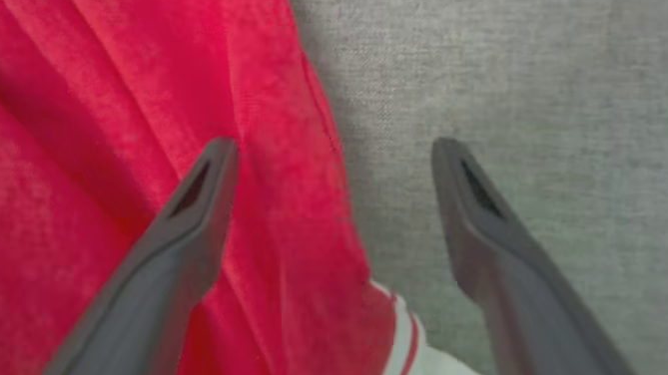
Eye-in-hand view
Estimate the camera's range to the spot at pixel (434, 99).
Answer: Roughly 12.4 centimetres
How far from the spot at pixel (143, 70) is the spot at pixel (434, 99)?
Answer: Roughly 7.9 centimetres
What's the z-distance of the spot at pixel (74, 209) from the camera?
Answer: Roughly 13.7 centimetres
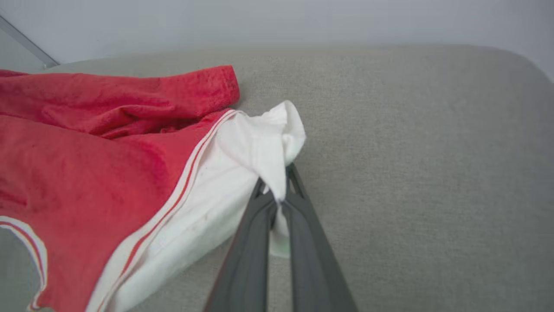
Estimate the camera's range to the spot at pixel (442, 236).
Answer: Roughly 18.9 centimetres
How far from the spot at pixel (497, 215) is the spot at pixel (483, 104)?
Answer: Roughly 14.4 centimetres
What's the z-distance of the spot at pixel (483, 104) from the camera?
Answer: Roughly 25.3 centimetres
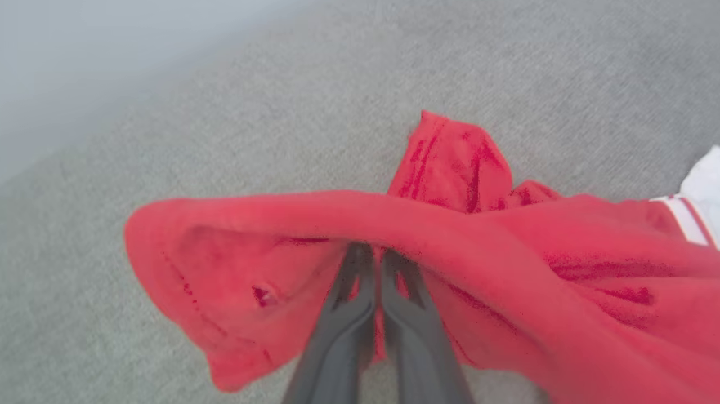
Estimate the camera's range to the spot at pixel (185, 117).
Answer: Roughly 27.4 centimetres
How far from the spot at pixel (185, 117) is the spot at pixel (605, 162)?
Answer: Roughly 26.7 centimetres
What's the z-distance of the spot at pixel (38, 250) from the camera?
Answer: Roughly 23.5 centimetres
